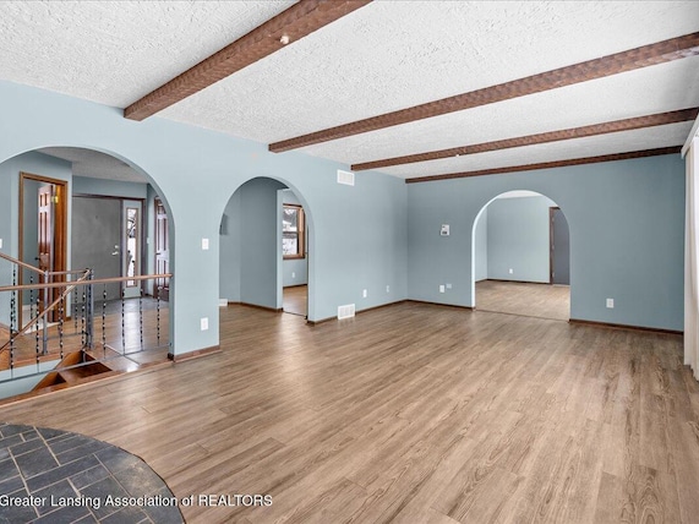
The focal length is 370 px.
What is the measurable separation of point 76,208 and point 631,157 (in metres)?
9.79

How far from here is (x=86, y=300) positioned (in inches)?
164

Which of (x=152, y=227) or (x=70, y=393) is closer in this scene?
(x=70, y=393)

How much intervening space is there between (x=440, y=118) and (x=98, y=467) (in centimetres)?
378

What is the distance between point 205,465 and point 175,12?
96.8 inches

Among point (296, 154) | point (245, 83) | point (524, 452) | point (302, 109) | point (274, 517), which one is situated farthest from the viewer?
point (296, 154)

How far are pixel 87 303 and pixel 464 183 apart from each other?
19.6 ft

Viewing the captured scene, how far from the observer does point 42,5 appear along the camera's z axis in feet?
6.24

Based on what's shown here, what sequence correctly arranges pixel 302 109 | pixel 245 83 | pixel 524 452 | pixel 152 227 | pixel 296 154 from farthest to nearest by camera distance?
pixel 152 227 → pixel 296 154 → pixel 302 109 → pixel 245 83 → pixel 524 452

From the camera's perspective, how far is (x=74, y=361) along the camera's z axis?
4.31 meters

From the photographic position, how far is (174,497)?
1829 millimetres

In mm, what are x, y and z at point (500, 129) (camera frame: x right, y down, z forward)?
(1613, -1424, 3978)

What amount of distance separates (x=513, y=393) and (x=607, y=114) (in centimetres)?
275

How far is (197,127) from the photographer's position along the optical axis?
399 cm

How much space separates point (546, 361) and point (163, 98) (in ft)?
14.3

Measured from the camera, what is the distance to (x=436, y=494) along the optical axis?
1.87m

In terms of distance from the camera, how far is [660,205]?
4.92 m

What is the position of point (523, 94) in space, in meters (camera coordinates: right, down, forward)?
(1.33, -1.28, 2.83)

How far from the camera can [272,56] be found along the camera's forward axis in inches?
97.1

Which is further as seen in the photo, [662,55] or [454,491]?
[662,55]

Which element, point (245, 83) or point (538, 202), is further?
point (538, 202)

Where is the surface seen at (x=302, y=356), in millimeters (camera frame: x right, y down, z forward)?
(-511, 1041, 4075)

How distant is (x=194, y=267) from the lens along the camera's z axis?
4030mm
